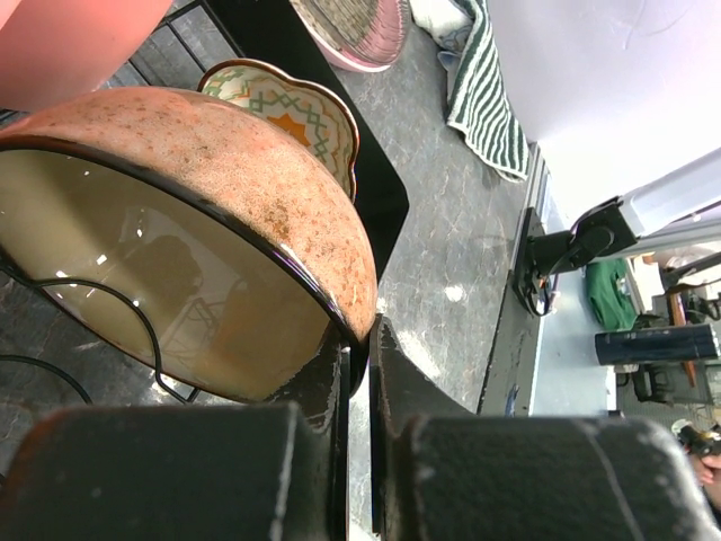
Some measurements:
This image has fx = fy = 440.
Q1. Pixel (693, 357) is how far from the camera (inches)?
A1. 33in

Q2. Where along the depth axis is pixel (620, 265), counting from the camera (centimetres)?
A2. 113cm

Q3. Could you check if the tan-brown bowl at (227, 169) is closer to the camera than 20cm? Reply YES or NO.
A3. YES

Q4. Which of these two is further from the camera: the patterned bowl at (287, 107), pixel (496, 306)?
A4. Pixel (496, 306)

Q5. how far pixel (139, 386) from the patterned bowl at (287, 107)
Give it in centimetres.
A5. 15cm

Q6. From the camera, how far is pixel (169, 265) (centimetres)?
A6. 17cm

